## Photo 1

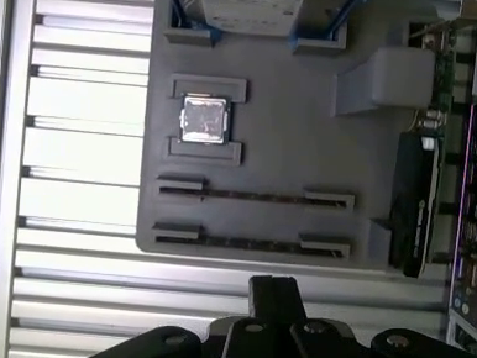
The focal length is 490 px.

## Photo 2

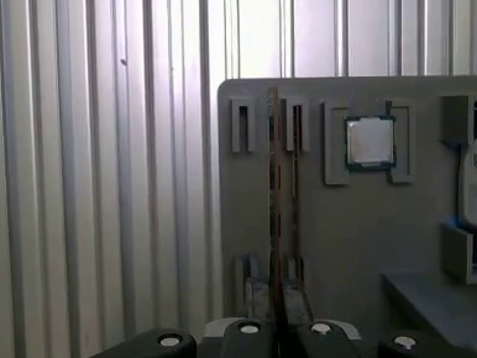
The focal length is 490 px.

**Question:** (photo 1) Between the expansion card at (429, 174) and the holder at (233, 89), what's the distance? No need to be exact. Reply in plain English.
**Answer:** About 6 in apart.

